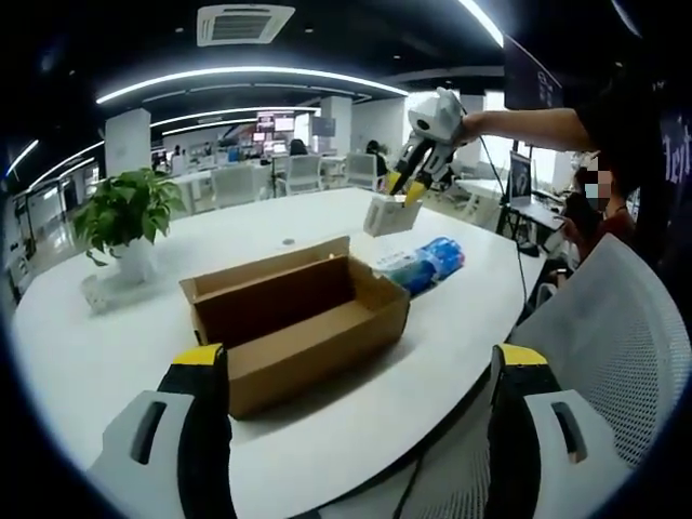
The distance between the lens and the cardboard shoe box at 297,318 is 386 mm.
Between pixel 356,298 and the small white carton at 389,214, the more distant from the lens is pixel 356,298.
The depth of pixel 308,159 is 2743 mm.
In this photo, of pixel 261,283 and the blue-and-white packet at 427,263, the one closer to the camera is pixel 261,283.
Relative to the camera, pixel 260,289 sits at a depth of 332 mm.
